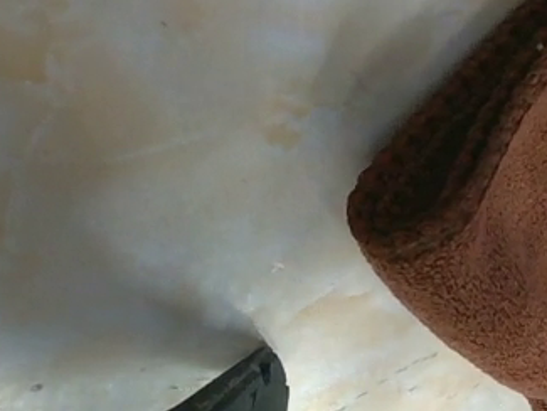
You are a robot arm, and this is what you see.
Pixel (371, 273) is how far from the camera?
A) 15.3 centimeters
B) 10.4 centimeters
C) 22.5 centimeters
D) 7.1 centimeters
A
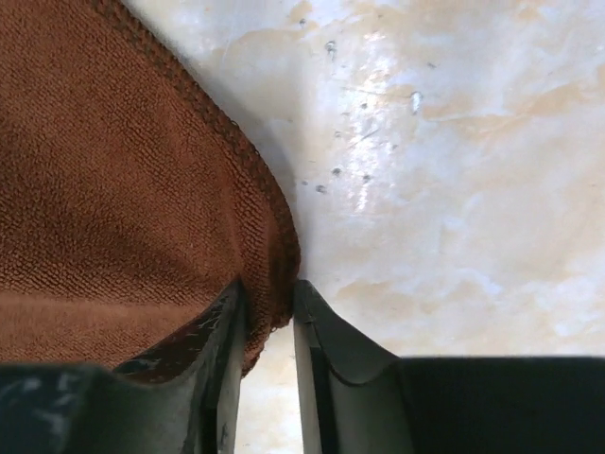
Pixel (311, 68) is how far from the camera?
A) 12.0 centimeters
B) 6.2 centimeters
A
